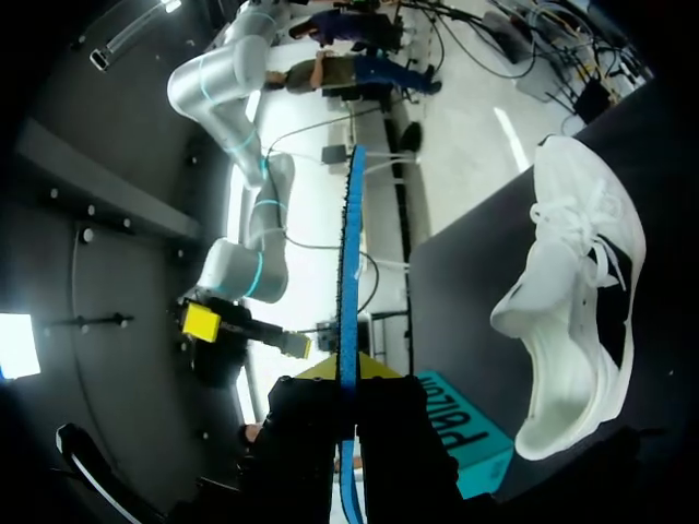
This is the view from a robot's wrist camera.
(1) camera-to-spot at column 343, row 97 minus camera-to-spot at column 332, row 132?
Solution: -3.3 feet
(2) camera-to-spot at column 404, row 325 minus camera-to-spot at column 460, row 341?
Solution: 8.5 feet
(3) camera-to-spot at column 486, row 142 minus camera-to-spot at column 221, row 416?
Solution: -4.4 feet
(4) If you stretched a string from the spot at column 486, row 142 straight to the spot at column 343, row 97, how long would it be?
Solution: 6.7 feet
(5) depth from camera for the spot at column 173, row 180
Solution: 7.6 feet
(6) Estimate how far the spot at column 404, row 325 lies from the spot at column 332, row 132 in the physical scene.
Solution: 10.8 feet
